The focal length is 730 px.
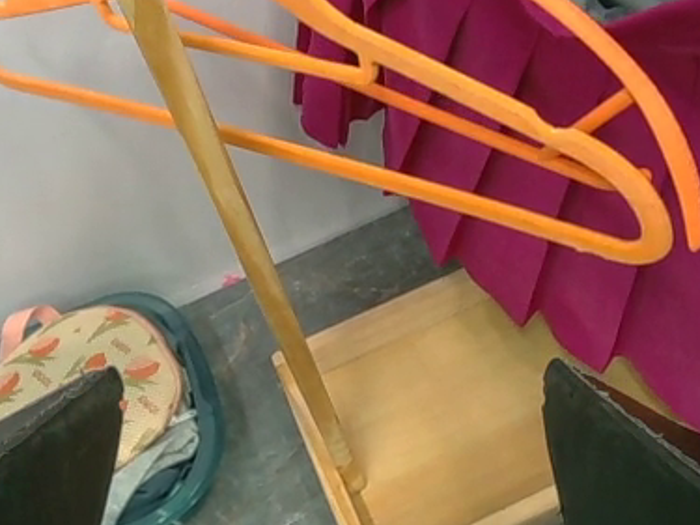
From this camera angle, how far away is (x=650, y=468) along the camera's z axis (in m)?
0.098

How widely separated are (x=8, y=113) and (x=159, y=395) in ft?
0.862

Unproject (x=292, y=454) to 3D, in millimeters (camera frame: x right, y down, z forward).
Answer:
(-54, 179, 672)

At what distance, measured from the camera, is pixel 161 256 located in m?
0.761

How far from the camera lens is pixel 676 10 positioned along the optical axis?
302mm

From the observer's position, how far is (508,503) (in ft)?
1.993

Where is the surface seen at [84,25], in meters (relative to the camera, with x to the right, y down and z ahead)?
(-0.205, -0.183, 0.567)

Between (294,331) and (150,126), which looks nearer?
(294,331)

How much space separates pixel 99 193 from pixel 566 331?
0.432 meters

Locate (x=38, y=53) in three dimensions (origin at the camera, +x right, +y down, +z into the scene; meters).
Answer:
(-0.242, -0.162, 0.566)

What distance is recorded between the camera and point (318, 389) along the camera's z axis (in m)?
0.507

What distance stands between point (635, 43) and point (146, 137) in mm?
443

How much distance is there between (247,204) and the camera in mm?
370

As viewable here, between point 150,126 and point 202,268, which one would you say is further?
point 202,268

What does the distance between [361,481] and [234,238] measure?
0.327m

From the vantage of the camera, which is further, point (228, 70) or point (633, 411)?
point (228, 70)

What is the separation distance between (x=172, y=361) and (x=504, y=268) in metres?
0.300

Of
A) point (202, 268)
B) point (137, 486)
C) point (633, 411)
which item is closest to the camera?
point (633, 411)

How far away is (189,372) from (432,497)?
0.789 ft

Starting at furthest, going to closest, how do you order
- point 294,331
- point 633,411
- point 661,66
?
point 294,331, point 661,66, point 633,411

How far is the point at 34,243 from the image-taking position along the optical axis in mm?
684

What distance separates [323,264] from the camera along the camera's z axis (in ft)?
2.645

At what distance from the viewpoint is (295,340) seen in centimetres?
45.8
